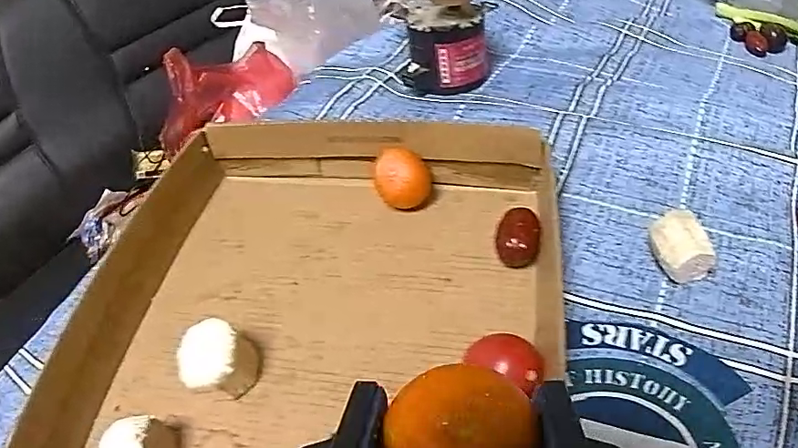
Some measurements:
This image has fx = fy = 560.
What width must the gripper clear to close on the smaller orange at column 401, row 176? Answer in metres.
0.030 meters
Checking: how far is the red tomato at column 513, row 356 from the cardboard tray at column 264, row 229? Answer in metres.
0.164 meters
How far is the large orange at column 462, row 442 from the smaller orange at column 401, row 176? Answer in metres.
0.200 meters
From where this photo was taken, how far away is the cardboard tray at column 264, row 229? Answer in metres.
0.295 meters
